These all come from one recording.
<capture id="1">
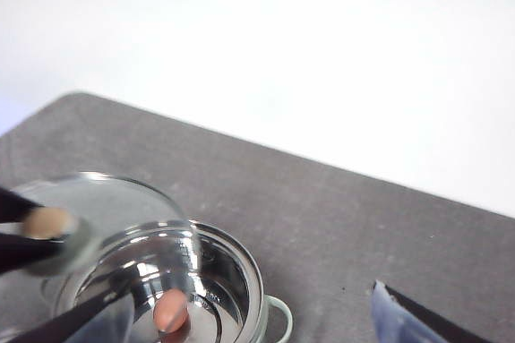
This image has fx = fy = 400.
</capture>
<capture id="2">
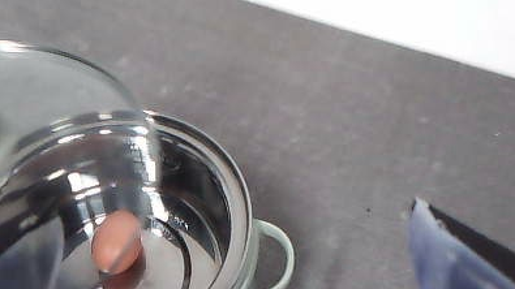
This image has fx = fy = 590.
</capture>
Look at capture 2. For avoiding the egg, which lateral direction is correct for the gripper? right
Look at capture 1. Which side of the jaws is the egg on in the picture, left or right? left
